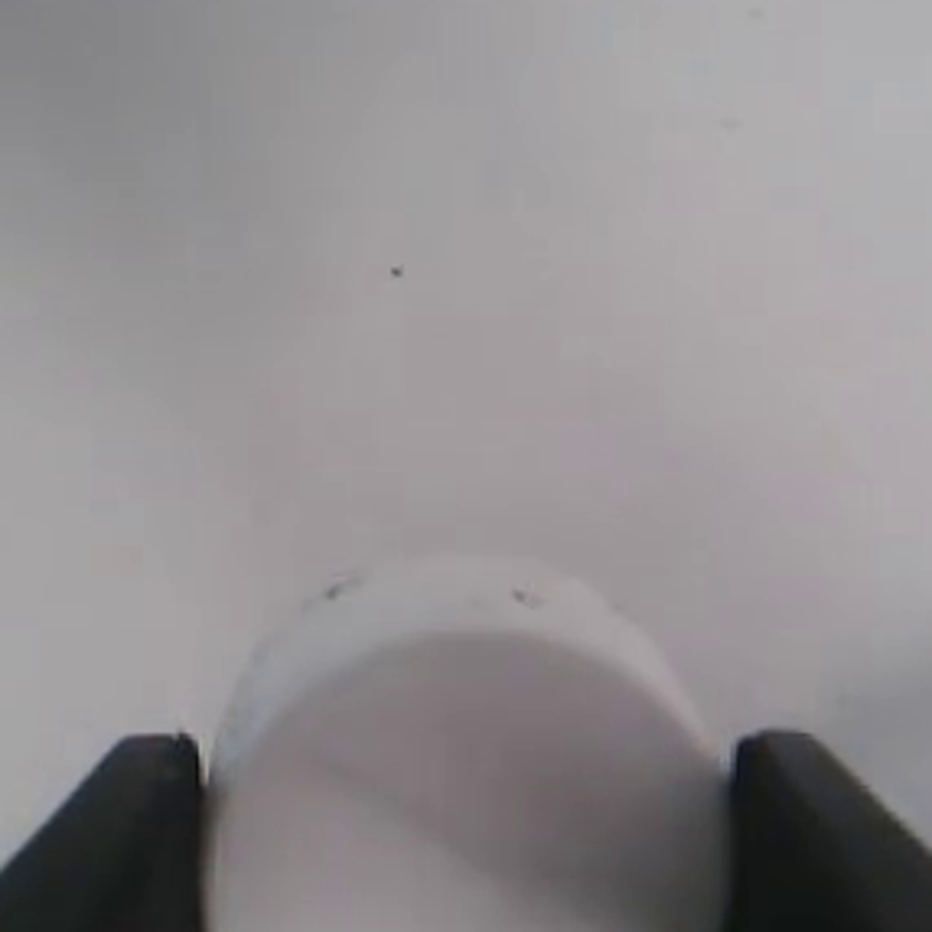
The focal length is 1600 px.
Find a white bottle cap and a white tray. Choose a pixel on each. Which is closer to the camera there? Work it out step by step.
White bottle cap: at (461, 881), depth: about 9.9 cm
White tray: at (487, 145), depth: about 19.6 cm
Comparison: 9.9 < 19.6
Closer to the camera: white bottle cap
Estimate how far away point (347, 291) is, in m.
0.194
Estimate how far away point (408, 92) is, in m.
0.197
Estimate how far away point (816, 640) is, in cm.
18.4
